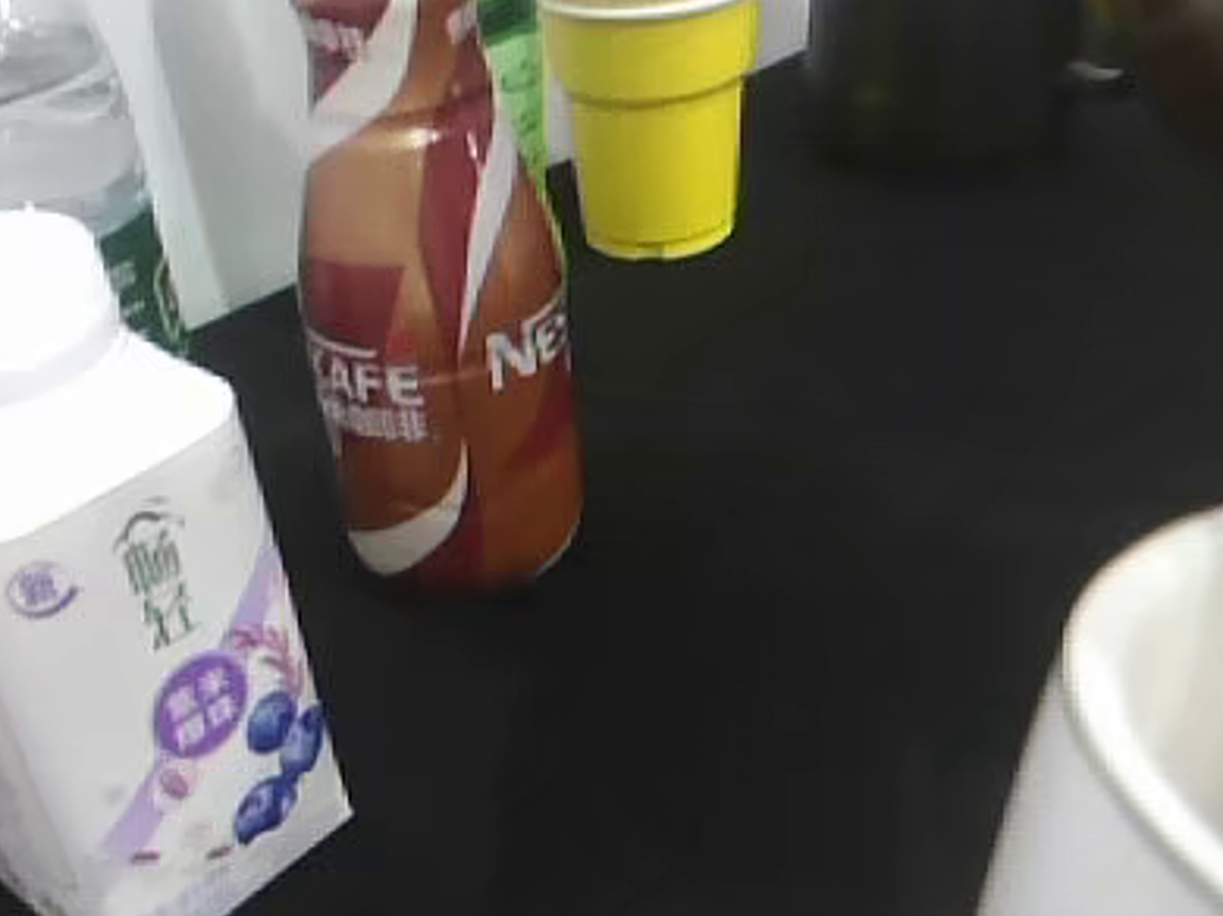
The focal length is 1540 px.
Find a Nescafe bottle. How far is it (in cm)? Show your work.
Location: (431, 283)
Edges: (298, 288), (566, 267)
Span in pixels = √((566 - 298)² + (288 - 267)²) = 269 px
True span ≈ 5.7 cm
Distance from the camera = focal length · true span / span in pixels = 1540 · 5.7 / 269 = 32.6 cm
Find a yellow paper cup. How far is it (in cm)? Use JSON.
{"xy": [647, 92], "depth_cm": 46.2}
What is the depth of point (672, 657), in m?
0.323
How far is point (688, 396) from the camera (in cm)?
41.0
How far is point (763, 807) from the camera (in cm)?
28.5
